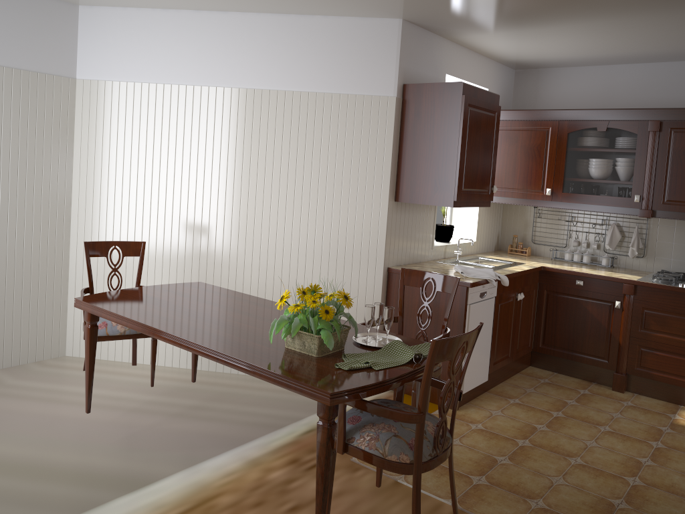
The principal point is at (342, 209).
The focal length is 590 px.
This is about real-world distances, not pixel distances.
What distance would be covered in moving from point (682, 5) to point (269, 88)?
2.46 m

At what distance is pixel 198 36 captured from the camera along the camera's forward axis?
3983 millimetres

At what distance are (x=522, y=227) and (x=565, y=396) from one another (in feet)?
5.46

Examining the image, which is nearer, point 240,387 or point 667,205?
point 240,387

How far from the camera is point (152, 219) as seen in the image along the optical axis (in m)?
4.08

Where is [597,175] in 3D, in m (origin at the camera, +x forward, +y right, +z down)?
(4.45, 1.92, -0.26)

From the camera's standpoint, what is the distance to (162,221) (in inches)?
160

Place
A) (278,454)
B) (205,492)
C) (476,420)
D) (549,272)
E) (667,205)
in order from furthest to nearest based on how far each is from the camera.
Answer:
(549,272), (667,205), (476,420), (278,454), (205,492)

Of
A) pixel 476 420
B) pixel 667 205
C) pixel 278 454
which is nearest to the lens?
pixel 278 454

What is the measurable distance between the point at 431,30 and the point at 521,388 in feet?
8.45

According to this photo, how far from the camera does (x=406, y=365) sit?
83.5 inches

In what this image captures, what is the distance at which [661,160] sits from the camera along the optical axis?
13.7 ft

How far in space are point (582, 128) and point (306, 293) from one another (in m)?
3.12

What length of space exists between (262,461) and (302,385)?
124 centimetres

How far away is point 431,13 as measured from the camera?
12.0ft

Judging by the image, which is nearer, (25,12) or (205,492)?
(205,492)

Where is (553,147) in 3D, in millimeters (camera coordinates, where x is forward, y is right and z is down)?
(4646, 1658, -488)

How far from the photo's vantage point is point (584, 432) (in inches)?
137

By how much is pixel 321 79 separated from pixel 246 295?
159 centimetres

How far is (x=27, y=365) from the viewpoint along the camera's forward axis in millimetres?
3975

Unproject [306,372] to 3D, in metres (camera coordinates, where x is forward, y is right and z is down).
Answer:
(1.98, -0.12, 0.54)

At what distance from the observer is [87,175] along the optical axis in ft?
13.5

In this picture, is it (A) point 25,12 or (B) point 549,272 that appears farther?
(B) point 549,272
